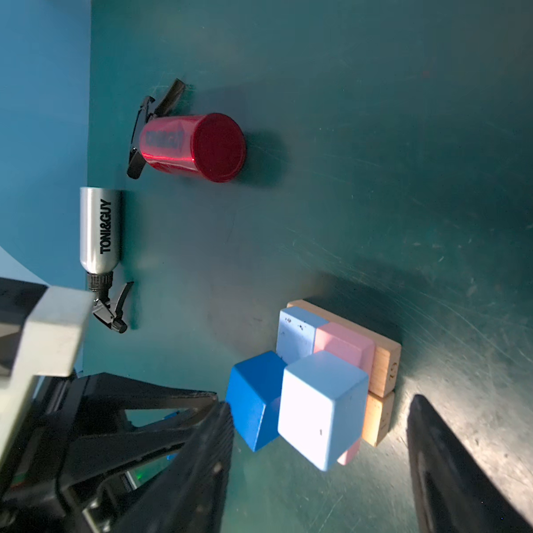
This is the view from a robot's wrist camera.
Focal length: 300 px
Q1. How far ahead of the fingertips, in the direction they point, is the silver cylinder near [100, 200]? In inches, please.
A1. 12.9 in.

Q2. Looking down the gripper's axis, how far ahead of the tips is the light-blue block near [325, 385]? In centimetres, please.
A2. The light-blue block near [325, 385] is 2.8 cm ahead.

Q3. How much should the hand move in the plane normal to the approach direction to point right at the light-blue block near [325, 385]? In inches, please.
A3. The gripper should go 0.3 in right and 0.9 in down.

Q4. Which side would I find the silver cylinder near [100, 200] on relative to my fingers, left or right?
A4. That's left.

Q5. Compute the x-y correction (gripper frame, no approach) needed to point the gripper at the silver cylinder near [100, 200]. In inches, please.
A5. The alignment correction needed for the silver cylinder near [100, 200] in the tool frame is 11.1 in left and 1.8 in down.

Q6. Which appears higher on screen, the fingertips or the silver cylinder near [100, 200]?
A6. In the 2D image, the silver cylinder near [100, 200] appears higher than the fingertips.

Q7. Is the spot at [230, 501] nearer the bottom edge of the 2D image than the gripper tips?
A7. Yes.

